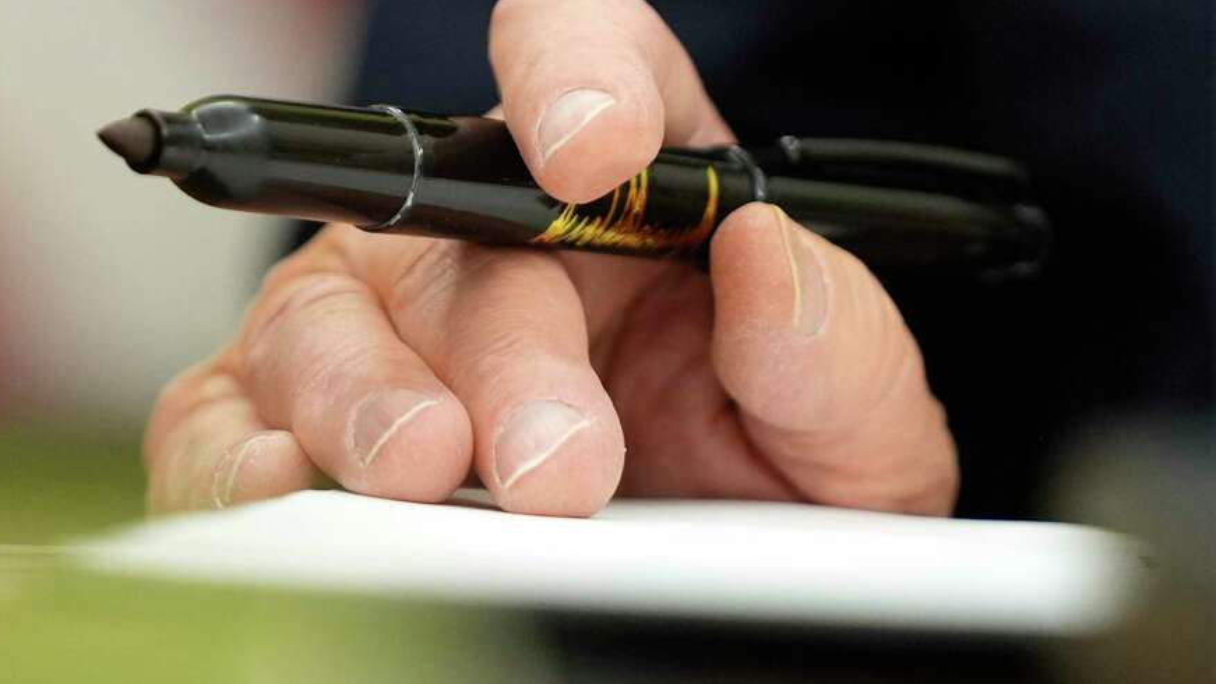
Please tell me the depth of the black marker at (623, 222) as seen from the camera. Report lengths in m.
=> 0.330 m
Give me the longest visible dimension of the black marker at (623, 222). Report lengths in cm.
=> 14.8 cm
